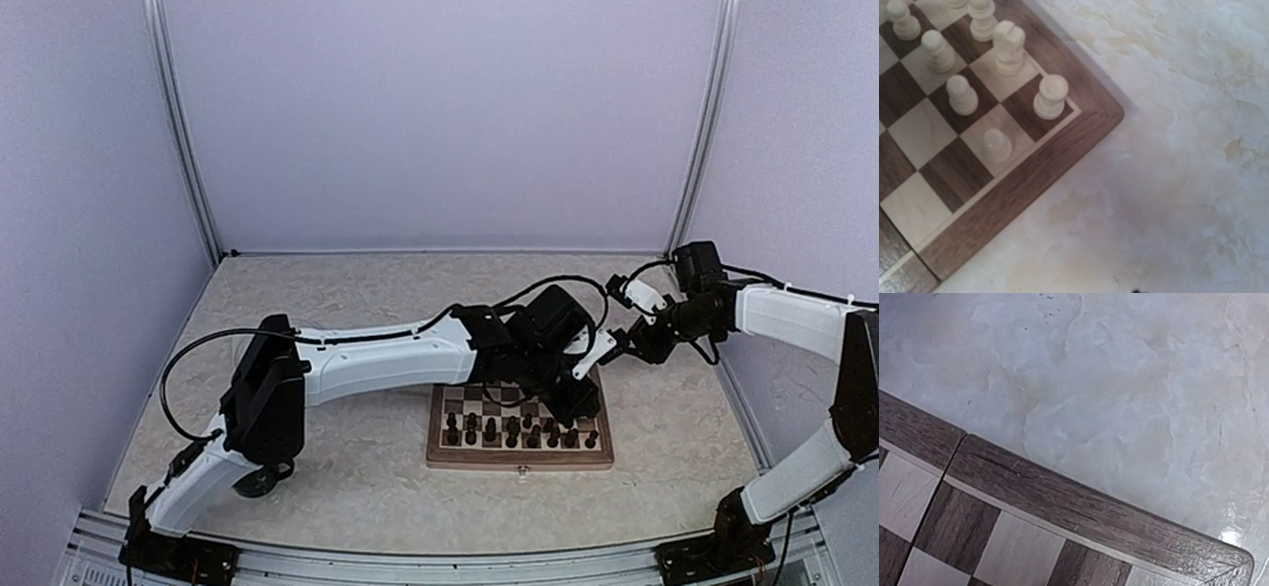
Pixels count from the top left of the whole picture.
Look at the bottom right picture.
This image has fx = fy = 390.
Q1. Please compare the surface at x=980, y=554 and the surface at x=986, y=381 and say which is nearer to the camera.
A1. the surface at x=980, y=554

Q2. Which sits in front relative to the camera, the board at x=1077, y=503 or the surface at x=995, y=374?
A2. the board at x=1077, y=503

Q3. Tell me the distance from the viewpoint to the surface at x=1126, y=541. (Unit: mm) Roughly is fine.
A3. around 160 mm

